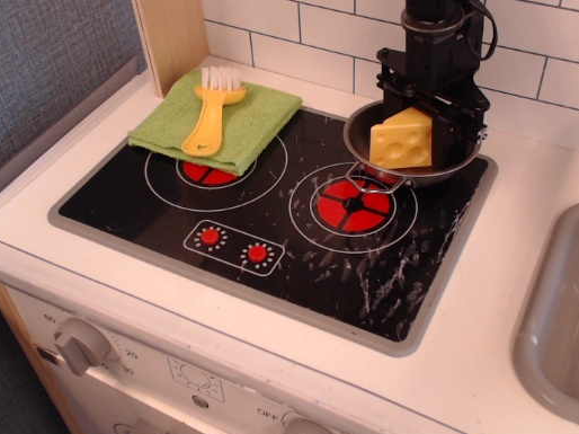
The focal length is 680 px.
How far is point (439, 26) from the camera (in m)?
0.427
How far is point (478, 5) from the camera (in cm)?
44.9
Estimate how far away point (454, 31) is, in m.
0.430
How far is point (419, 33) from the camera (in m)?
0.429
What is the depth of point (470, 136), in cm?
45.9
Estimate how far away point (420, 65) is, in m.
0.455
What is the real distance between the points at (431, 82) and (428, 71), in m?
0.008
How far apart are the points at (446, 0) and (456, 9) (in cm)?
2.1
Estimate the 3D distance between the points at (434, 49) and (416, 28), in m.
0.019
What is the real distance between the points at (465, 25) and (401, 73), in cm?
5.7
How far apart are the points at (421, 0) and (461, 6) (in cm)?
3.3
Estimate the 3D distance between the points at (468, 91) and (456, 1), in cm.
5.9
